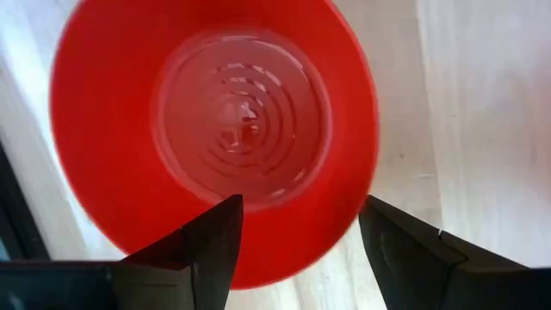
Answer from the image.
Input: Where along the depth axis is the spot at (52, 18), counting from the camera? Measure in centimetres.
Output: 15.0 cm
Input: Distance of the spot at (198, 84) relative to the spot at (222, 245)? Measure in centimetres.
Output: 9.4 cm
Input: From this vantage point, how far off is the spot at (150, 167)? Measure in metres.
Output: 0.142 m
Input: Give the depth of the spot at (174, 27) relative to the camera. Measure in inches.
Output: 4.9 in
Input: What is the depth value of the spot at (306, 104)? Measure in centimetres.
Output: 12.9 cm
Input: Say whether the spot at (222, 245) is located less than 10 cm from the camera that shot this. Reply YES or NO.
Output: YES
